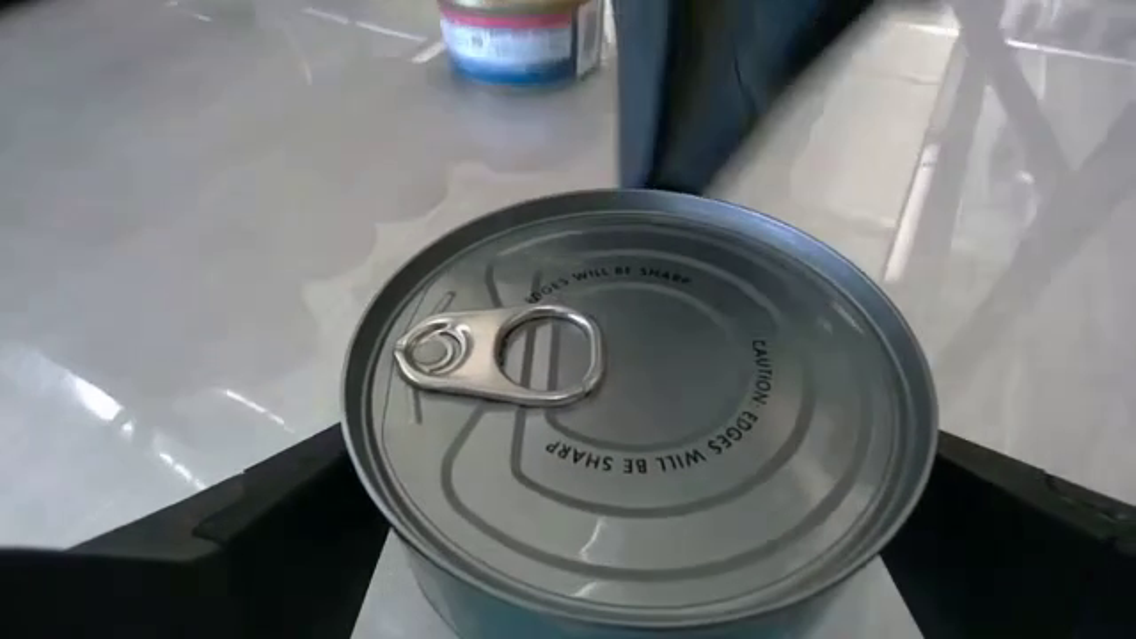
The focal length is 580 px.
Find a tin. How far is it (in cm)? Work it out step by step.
Pixel: (641, 432)
Edge pixels: (347, 414), (934, 414)
Apparent size = 934 − 347 = 587 px
True size ≈ 8.5 cm
Distance from the camera = focal length × true size ÷ apparent size = 580 × 8.5 ÷ 587 = 8.4 cm
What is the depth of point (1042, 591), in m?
0.07
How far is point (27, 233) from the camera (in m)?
0.22
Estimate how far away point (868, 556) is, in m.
0.07
